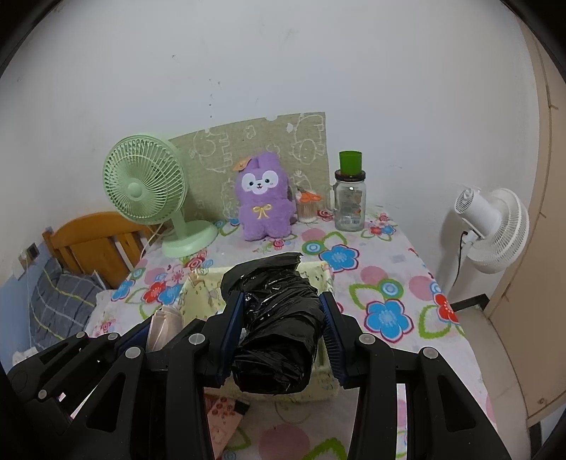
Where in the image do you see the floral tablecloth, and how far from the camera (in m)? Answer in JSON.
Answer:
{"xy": [389, 283], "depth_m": 0.351}

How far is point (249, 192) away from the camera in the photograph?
19.97 inches

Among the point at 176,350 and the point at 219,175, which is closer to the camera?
the point at 176,350

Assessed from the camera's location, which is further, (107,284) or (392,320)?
(107,284)

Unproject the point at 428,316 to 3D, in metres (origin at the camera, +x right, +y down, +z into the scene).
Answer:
(0.233, 0.117, 0.273)

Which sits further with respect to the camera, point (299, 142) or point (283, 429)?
point (299, 142)

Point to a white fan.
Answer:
(491,230)

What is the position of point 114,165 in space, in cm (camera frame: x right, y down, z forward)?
(-35.3, -16.2, 33.9)

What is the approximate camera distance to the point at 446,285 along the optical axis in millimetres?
620

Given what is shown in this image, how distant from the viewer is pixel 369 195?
1.974 feet

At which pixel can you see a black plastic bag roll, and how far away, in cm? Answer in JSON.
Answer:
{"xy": [276, 318], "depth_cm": 8.9}

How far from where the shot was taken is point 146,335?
0.101 metres

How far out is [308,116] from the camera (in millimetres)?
494

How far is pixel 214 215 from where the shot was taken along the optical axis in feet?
2.152

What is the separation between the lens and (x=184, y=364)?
0.061 m

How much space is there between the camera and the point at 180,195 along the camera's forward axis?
42.7 centimetres

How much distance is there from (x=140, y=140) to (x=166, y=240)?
0.308 m

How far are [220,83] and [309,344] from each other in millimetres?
607

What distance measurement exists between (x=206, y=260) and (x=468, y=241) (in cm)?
75.5

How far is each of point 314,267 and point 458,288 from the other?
1.072 m
